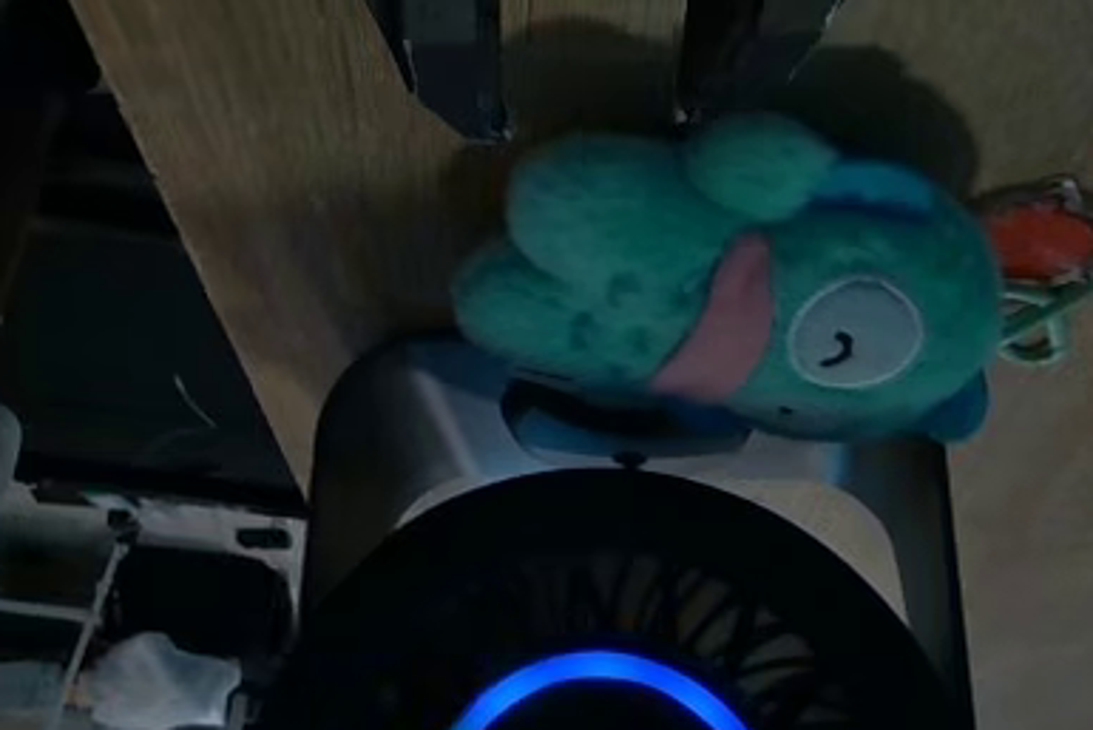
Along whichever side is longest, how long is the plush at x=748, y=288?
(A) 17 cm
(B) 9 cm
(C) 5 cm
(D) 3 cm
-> B
